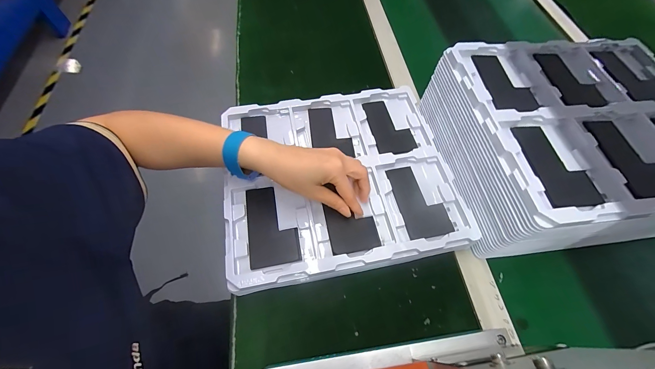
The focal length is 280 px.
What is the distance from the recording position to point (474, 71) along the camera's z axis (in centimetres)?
38.3

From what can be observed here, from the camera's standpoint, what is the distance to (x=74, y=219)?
0.211 meters

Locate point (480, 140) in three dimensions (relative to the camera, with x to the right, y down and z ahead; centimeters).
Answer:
(19.5, -5.6, 35.3)

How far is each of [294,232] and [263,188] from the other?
0.255 feet

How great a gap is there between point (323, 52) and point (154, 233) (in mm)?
496

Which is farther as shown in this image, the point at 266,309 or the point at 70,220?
the point at 266,309

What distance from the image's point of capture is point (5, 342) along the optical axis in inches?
5.86

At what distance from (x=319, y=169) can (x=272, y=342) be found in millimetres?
211

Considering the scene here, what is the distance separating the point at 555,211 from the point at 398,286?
0.190m

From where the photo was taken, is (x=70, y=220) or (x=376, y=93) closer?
(x=70, y=220)

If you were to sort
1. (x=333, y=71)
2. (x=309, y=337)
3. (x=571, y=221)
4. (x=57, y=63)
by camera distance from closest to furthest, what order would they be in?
1. (x=571, y=221)
2. (x=309, y=337)
3. (x=333, y=71)
4. (x=57, y=63)

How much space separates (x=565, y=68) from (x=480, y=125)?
0.192 meters

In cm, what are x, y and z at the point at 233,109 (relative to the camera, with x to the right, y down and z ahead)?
(-14.8, -11.8, 43.6)

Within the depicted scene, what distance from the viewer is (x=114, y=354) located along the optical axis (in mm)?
195

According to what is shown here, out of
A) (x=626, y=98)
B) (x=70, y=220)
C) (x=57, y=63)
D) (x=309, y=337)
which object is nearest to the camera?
(x=70, y=220)

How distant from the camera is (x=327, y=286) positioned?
35.5cm

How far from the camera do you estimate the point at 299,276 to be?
326 mm

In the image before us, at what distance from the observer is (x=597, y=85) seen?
0.388 m

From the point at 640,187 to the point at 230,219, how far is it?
475mm

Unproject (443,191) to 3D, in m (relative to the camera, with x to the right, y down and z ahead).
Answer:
(0.163, 0.010, 0.390)

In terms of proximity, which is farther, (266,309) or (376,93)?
(376,93)

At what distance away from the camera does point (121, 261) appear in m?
0.245

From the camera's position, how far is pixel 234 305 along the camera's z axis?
0.338 metres
